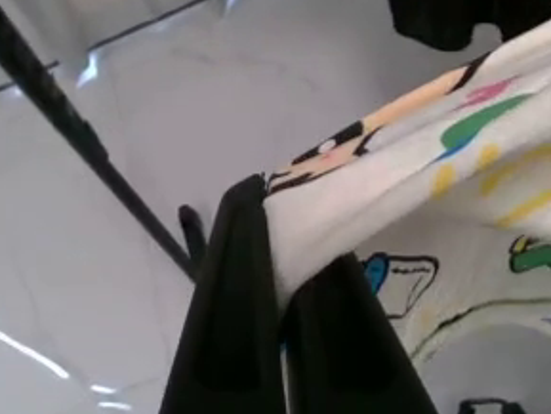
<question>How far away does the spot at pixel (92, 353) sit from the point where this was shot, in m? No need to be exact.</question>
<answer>About 1.15 metres from the camera.</answer>
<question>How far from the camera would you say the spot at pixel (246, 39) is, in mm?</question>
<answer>It's 1475 millimetres away.</answer>
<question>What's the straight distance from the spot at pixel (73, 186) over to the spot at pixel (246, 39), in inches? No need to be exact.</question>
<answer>Roughly 21 inches in a straight line.</answer>
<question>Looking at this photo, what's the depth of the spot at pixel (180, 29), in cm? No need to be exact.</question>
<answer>Roughly 154 centimetres from the viewpoint.</answer>
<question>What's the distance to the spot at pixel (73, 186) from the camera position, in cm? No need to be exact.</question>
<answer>136 centimetres, roughly.</answer>
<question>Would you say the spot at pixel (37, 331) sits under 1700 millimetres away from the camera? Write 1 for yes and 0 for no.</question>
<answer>1</answer>
